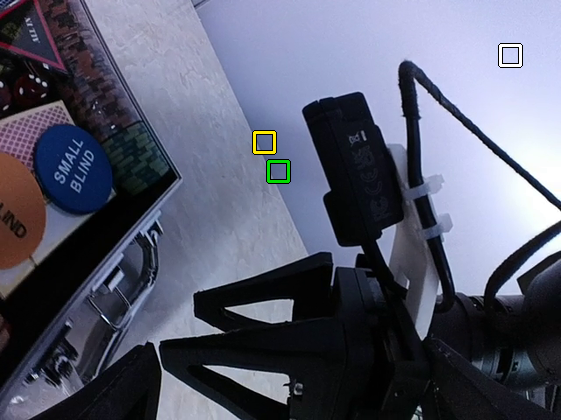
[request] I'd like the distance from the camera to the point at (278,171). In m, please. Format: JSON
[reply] {"estimate_m": 0.597}
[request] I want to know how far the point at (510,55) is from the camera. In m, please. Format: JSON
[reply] {"estimate_m": 0.438}
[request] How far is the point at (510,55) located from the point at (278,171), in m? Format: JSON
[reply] {"estimate_m": 0.534}
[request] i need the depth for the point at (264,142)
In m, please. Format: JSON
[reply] {"estimate_m": 0.589}
